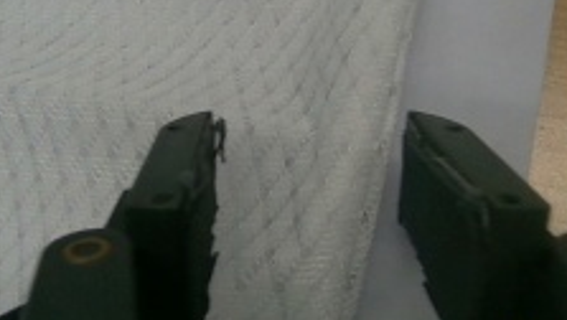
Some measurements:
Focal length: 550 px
### Does the spot at <413, 196> or the spot at <222, 49> sit farther from the camera?
Options: the spot at <222, 49> | the spot at <413, 196>
the spot at <222, 49>

### Can you tell if the spot at <102, 199> is closer to the camera than the spot at <115, 298>?
Options: Yes | No
No

### Is the spot at <443, 128> or is the spot at <247, 24> the farther one from the camera?
Options: the spot at <247, 24> | the spot at <443, 128>
the spot at <247, 24>

### i need the depth for the spot at <339, 67>
Options: 226 millimeters | 675 millimeters | 391 millimeters | 131 millimeters
131 millimeters

